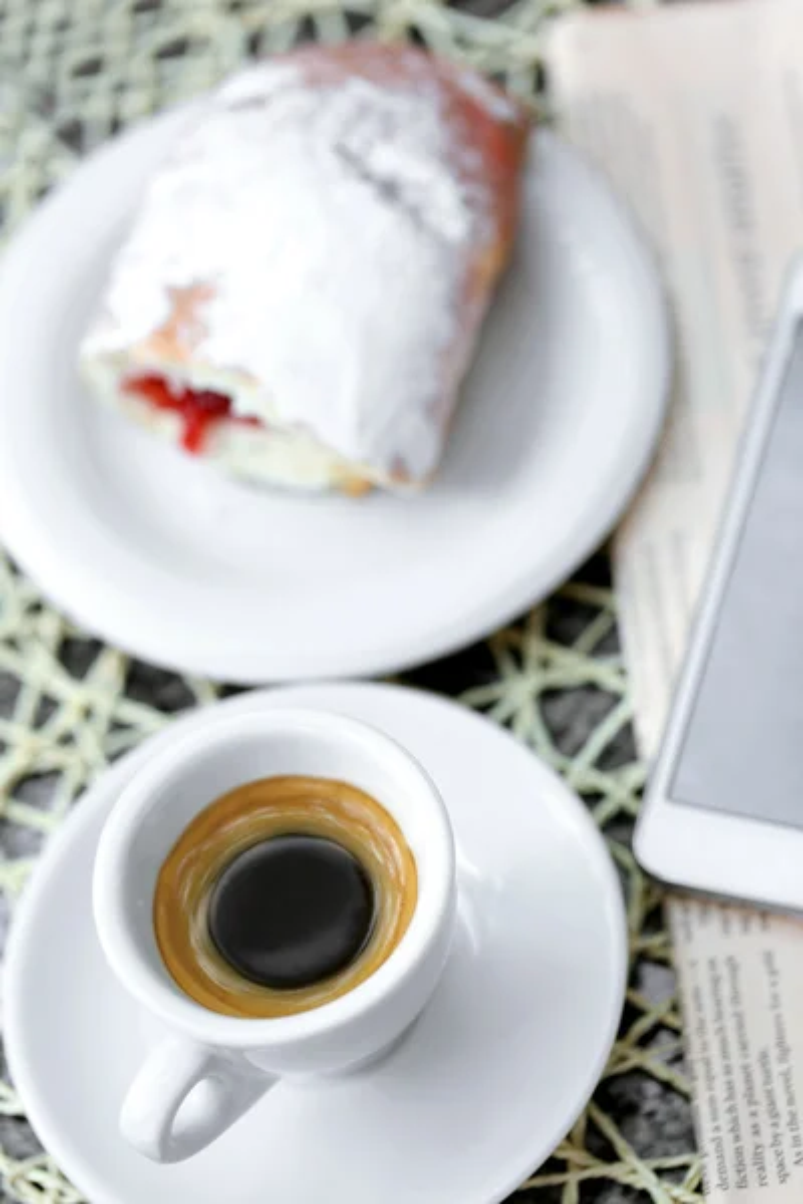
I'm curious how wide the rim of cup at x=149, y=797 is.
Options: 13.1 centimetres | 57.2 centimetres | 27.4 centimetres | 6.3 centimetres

6.3 centimetres

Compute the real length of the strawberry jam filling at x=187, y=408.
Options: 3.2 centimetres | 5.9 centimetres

3.2 centimetres

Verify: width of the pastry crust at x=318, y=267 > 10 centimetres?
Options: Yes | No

No

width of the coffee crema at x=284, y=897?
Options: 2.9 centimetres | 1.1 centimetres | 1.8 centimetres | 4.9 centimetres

4.9 centimetres

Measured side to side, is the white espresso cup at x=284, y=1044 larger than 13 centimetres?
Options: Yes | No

No

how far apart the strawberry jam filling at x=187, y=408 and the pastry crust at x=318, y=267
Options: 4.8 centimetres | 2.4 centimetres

4.8 centimetres

